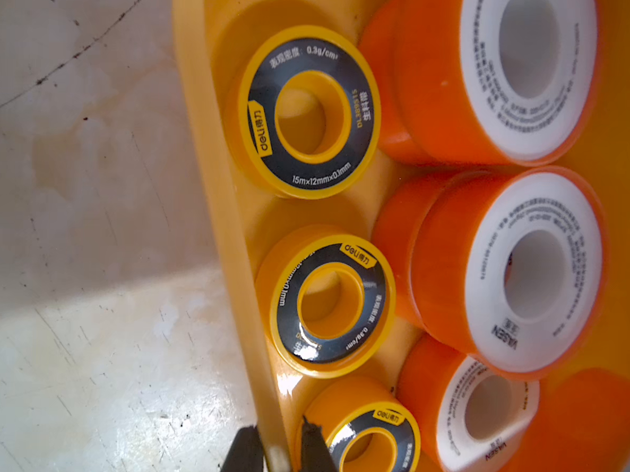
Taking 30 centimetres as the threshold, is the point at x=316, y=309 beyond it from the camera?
no
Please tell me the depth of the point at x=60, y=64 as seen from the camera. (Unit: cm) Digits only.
10.4
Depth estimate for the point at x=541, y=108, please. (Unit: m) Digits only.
0.125
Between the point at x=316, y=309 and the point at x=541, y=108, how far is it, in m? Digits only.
0.100
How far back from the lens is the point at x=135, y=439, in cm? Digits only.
12.8
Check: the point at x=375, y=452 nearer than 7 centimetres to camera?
no
